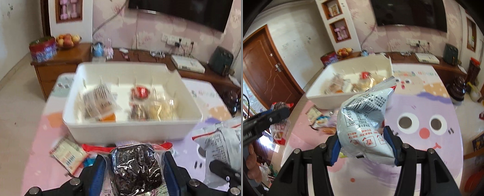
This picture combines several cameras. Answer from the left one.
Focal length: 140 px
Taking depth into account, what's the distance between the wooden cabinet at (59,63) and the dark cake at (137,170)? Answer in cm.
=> 116.9 cm
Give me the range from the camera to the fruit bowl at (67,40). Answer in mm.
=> 1146 mm
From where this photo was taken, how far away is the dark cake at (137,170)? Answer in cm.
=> 8.7 cm
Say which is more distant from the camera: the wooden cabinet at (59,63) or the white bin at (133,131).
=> The wooden cabinet
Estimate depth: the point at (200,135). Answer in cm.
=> 18.0 cm
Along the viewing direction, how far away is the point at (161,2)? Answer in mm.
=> 1104 mm
